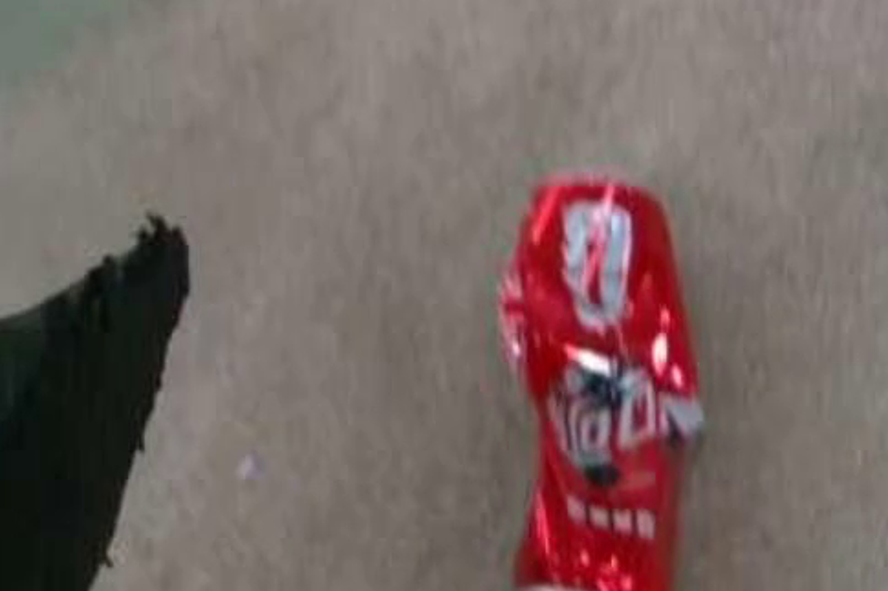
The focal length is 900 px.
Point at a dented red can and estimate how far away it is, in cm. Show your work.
Location: (597, 416)
Opposite edges: (538, 418), (701, 409)
Size in pixels = √((701 − 538)² + (418 − 409)²) = 163 px
Physical size ≈ 6.1 cm
Depth = focal length × physical size ÷ size in pixels = 900 × 6.1 ÷ 163 = 33.7 cm
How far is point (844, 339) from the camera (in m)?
0.357
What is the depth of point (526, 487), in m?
0.359
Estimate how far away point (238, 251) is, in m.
0.429
